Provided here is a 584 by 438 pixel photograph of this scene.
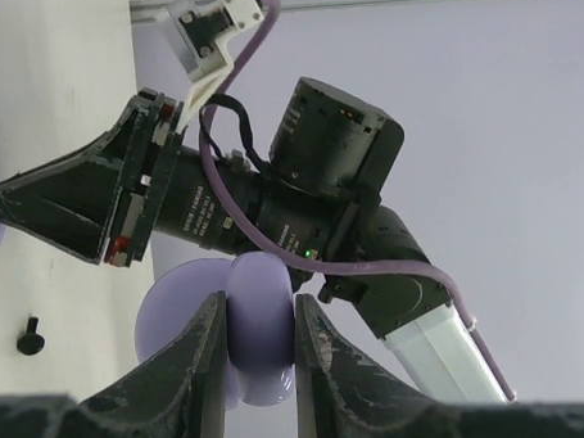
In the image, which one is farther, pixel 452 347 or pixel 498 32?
pixel 498 32

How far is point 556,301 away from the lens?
0.85 meters

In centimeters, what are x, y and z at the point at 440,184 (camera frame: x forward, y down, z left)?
(84.0, -5.7, -24.5)

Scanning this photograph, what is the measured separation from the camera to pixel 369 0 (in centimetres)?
81.5

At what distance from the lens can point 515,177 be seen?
846 mm

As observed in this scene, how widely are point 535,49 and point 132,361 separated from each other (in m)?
0.79

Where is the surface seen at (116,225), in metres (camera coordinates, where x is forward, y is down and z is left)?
(0.287, 0.004, 0.102)

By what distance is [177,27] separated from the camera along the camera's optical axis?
0.26 m

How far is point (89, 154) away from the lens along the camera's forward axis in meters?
0.28

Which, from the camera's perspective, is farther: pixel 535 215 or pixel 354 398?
pixel 535 215

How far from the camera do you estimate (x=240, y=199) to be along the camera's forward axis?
0.30 metres

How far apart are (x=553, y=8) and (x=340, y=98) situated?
735 millimetres

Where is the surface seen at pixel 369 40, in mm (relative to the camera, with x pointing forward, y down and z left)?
(830, -290, -124)

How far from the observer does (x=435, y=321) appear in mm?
348

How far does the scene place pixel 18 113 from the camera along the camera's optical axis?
35.7 cm

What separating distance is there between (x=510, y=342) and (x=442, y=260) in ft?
0.60

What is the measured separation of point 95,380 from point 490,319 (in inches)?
25.46

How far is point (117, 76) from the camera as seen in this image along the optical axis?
641 mm

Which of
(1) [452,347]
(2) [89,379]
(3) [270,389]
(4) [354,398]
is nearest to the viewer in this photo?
(4) [354,398]

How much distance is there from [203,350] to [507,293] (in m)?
0.85

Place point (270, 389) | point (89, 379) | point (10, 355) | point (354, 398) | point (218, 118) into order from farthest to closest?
point (218, 118) → point (89, 379) → point (10, 355) → point (270, 389) → point (354, 398)

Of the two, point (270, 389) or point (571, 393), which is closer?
point (270, 389)
